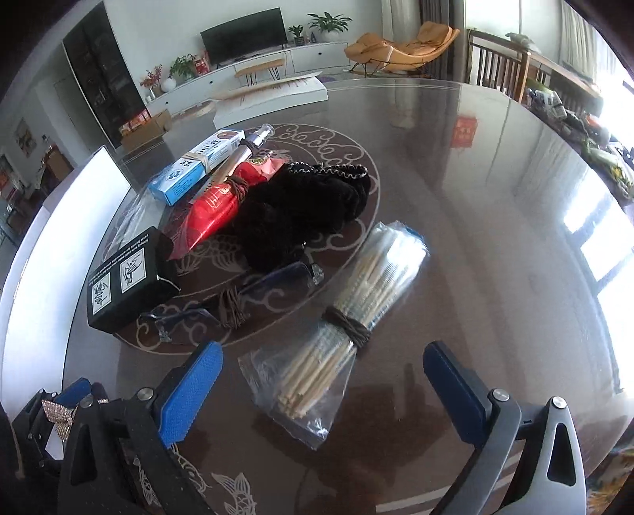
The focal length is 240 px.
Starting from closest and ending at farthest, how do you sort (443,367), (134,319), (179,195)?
(443,367)
(134,319)
(179,195)

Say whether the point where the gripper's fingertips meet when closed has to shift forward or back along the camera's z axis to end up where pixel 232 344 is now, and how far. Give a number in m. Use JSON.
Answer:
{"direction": "forward", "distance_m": 0.027}

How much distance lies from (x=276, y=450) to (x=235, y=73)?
2.763 metres

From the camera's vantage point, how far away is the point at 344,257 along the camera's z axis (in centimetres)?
17.9

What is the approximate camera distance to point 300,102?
1.151 feet

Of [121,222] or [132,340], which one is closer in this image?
[132,340]

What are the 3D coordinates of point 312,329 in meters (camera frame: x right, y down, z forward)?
(-0.006, 0.037, 0.154)

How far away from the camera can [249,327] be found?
16.0 cm

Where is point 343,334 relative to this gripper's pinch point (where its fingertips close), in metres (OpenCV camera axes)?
(0.010, -0.005, -0.009)

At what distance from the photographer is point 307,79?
1.256ft

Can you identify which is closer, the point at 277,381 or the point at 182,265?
the point at 277,381

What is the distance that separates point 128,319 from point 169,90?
319.3cm

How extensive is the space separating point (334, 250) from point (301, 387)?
0.345 feet

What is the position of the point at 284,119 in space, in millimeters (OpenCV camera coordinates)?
(-57, -243, 328)

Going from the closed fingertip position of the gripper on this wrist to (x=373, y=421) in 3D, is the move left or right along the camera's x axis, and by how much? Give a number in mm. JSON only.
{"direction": "right", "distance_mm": 29}

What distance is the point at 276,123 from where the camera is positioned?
0.323 m

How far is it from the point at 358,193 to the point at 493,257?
12.0 centimetres

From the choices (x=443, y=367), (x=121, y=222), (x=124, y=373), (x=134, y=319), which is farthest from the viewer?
(x=121, y=222)

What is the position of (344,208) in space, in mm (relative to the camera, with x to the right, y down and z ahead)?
(16, -44, 165)

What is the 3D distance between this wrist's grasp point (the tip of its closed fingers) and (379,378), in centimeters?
4.3

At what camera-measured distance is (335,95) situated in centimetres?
36.6

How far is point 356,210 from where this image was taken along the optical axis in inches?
6.87

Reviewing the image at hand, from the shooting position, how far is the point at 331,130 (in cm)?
28.5

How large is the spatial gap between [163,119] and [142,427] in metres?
3.202

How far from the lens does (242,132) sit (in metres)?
0.283

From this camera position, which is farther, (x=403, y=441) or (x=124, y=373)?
(x=124, y=373)

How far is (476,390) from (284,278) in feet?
0.467
